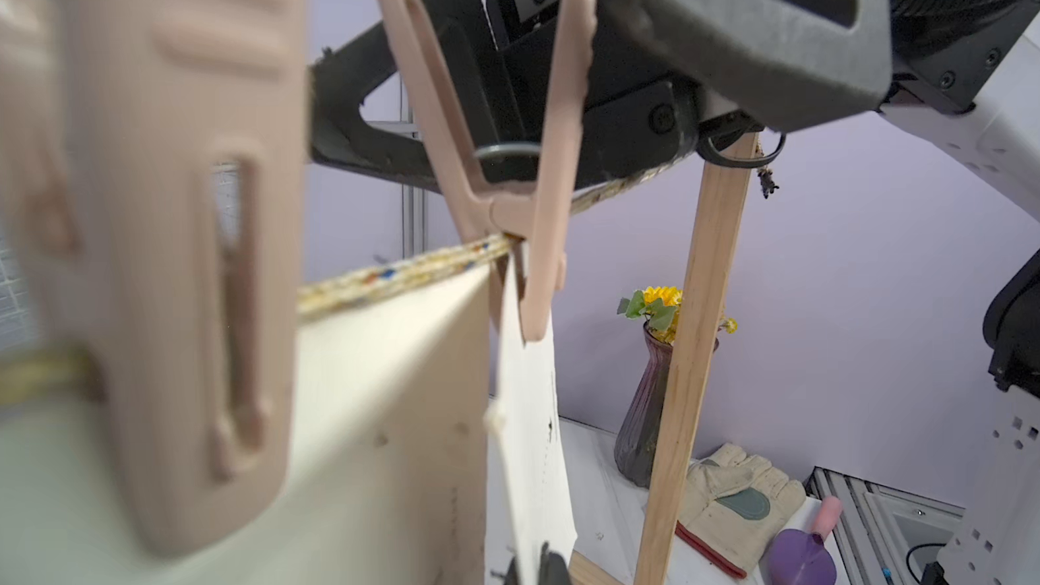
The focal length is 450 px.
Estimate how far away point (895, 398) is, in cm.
65.5
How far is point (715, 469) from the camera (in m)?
0.66
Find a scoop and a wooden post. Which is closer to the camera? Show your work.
Scoop: at (800, 568), depth ≈ 52.5 cm
Wooden post: at (721, 197), depth ≈ 29.5 cm
Comparison: 29.5 < 52.5
Closer: wooden post
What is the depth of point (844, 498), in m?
0.67
